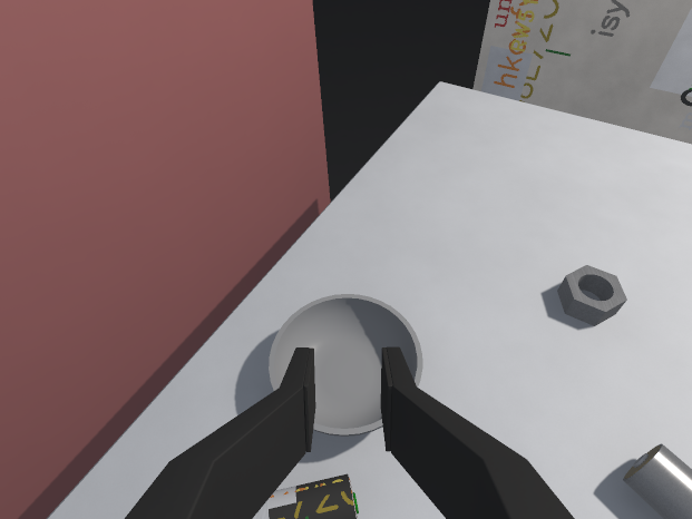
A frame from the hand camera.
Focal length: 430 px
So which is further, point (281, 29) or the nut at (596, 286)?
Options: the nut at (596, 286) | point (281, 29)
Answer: point (281, 29)
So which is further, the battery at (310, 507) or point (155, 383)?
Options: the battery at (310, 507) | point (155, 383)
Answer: point (155, 383)
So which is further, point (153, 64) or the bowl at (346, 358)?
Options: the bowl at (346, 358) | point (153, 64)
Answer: point (153, 64)
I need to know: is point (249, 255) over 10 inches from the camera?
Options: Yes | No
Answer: Yes
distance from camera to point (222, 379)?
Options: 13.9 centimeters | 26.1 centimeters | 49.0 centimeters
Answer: 26.1 centimeters
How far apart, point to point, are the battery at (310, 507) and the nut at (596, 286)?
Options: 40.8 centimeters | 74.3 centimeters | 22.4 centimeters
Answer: 22.4 centimeters
